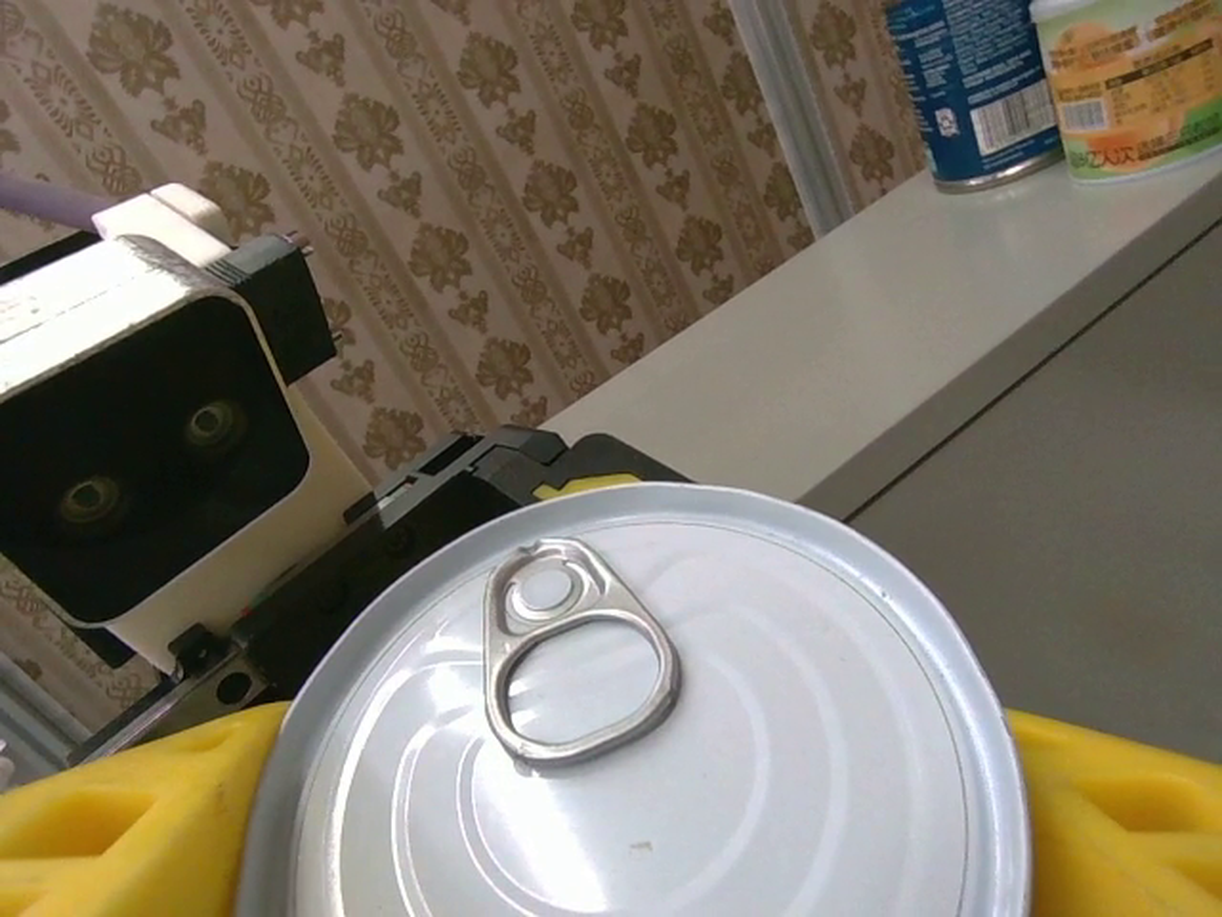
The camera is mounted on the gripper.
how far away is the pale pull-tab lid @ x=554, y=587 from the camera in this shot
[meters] Somewhere near 0.092 meters.
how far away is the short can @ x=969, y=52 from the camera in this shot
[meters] Somewhere near 0.378 meters.
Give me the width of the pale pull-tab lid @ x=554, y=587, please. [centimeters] About 2.0 centimeters, judging by the image.
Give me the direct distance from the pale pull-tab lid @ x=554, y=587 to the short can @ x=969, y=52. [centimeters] That's roughly 40.9 centimeters.
